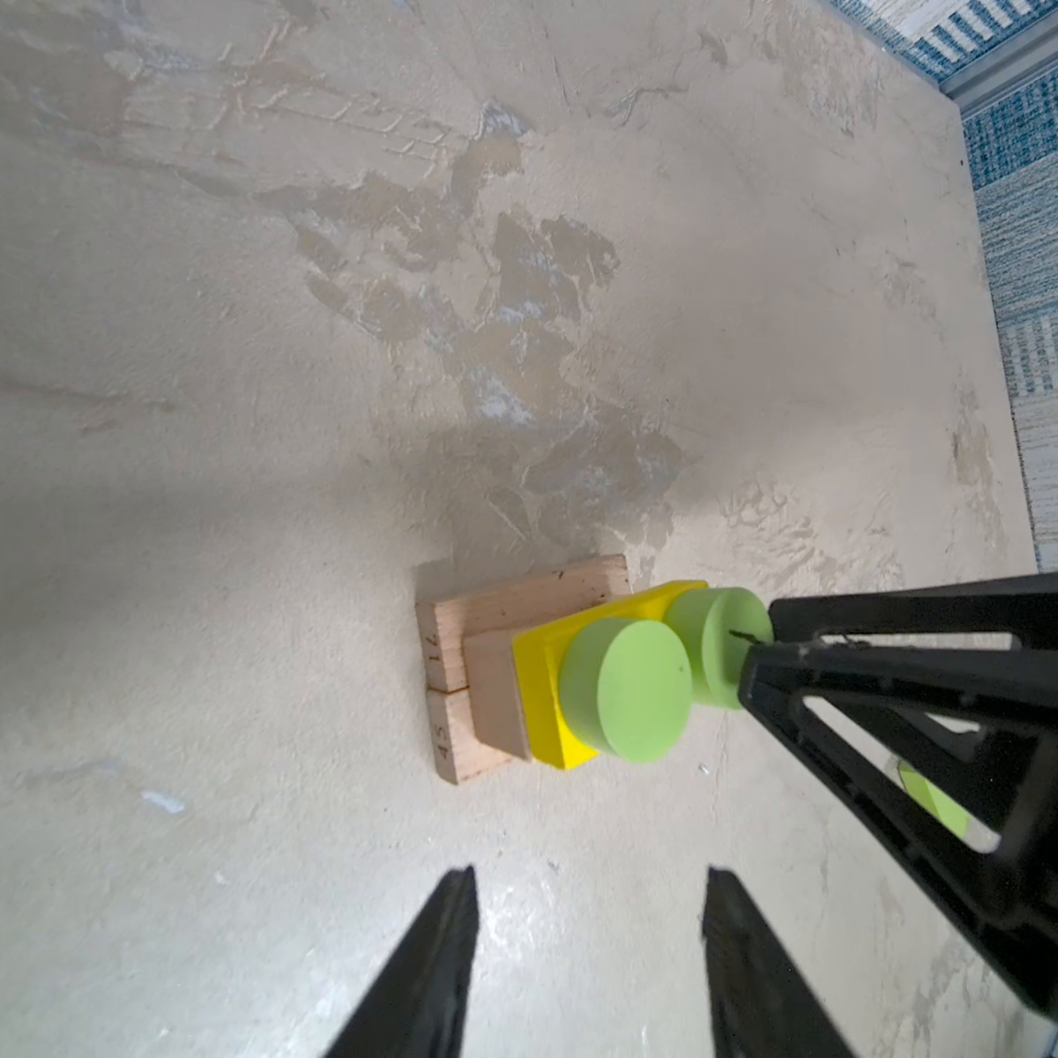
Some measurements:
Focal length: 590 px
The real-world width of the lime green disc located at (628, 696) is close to 33mm.
